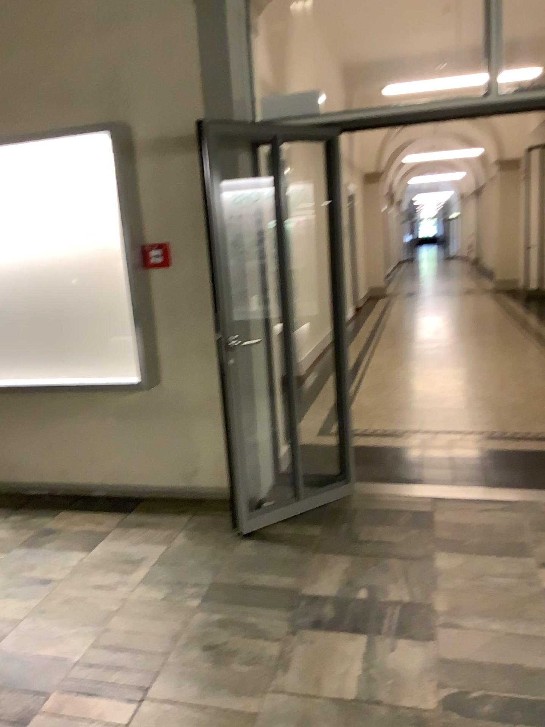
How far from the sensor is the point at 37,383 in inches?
148

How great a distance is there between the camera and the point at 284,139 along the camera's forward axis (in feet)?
10.3

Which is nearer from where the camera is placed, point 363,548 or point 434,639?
point 434,639

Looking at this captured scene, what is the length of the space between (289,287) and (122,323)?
3.36ft

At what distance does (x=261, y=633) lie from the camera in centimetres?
243

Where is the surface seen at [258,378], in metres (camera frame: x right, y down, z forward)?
(-0.08, 0.13, 3.66)

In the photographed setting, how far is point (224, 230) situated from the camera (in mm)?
3381

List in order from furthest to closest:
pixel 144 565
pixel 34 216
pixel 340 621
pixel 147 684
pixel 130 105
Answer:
pixel 34 216
pixel 130 105
pixel 144 565
pixel 340 621
pixel 147 684

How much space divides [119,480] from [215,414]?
80 centimetres

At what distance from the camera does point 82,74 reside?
11.1 ft

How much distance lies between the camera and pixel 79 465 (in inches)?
152

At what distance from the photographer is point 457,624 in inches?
94.5

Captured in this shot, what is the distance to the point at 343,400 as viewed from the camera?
3.53 metres

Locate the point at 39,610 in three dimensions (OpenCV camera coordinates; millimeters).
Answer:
(-1036, 1140, 2693)

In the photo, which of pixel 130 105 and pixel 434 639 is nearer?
pixel 434 639

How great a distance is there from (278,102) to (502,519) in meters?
2.64

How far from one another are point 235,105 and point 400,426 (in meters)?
2.81

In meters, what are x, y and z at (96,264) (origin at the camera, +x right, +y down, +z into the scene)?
(-1.03, -0.54, 3.54)

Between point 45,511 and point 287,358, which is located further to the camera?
point 45,511

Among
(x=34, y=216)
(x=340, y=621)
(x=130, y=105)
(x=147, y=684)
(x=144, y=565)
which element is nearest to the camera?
(x=147, y=684)

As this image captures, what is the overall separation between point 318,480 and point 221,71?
7.94 feet

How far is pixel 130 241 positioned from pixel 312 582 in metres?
2.04

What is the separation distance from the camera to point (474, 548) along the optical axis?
9.72 ft
